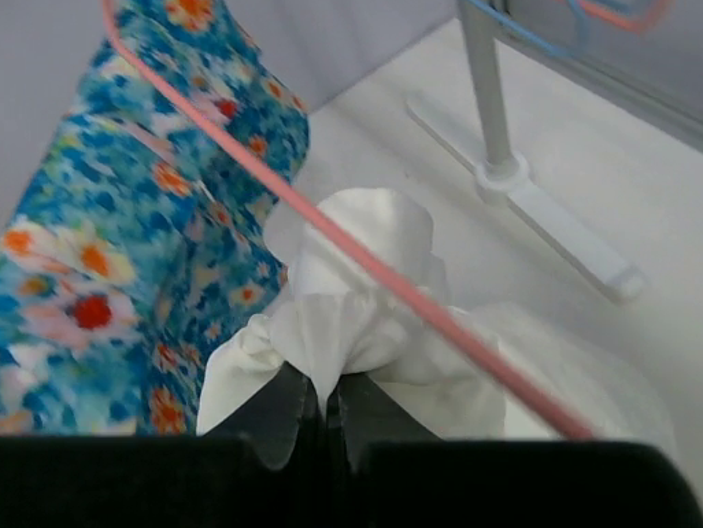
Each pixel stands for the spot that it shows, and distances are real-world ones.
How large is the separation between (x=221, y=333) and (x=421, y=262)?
34.3cm

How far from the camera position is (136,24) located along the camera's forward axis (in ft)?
1.17

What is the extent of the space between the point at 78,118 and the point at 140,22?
0.09 m

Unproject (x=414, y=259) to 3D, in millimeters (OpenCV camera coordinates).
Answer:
(18, -1, 153)

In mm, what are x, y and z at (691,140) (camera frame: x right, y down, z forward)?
(351, -127, 560)

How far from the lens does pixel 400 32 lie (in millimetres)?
759

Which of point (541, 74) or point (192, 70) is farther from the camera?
point (541, 74)

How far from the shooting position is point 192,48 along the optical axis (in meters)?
0.39

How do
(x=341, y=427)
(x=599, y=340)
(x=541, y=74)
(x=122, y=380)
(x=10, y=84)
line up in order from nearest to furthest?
(x=341, y=427) → (x=122, y=380) → (x=599, y=340) → (x=10, y=84) → (x=541, y=74)

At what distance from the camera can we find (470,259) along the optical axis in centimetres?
55.2

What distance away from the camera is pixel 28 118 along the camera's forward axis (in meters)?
0.58

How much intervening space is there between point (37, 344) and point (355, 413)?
0.21m

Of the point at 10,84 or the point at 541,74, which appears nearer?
the point at 10,84

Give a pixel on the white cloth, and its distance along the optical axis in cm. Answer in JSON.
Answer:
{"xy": [361, 314], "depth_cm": 12.6}

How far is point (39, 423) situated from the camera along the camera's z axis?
232mm

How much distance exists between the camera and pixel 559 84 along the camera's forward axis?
650 millimetres

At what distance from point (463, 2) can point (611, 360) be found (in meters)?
0.31

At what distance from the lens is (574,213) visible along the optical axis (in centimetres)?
54.4
